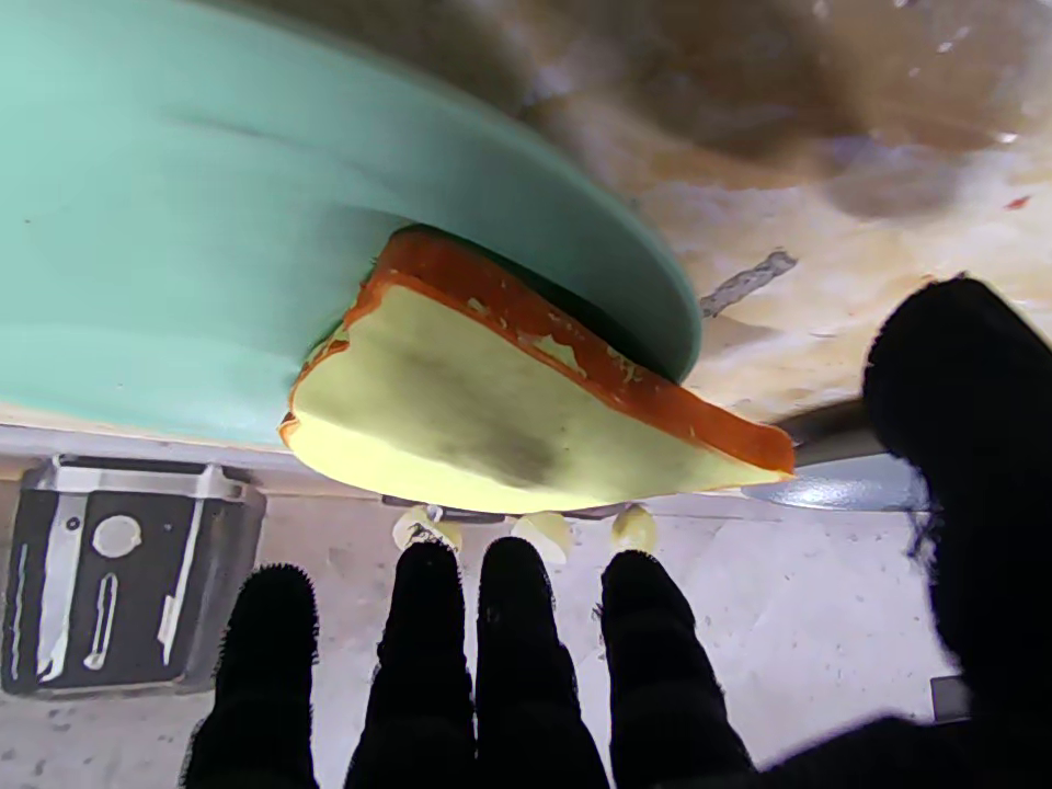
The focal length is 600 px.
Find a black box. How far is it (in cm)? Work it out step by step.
Pixel: (128, 578)
Endpoints: (123, 692), (143, 460)
Apparent size = sqrt((143 - 123)**2 + (692 - 460)**2) = 233 px
Real size ~ 11.3 cm
Distance = focal length * real size / apparent size = 600 * 11.3 / 233 = 29.1 cm
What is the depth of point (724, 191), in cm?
10.4
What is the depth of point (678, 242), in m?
0.120
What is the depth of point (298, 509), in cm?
34.6
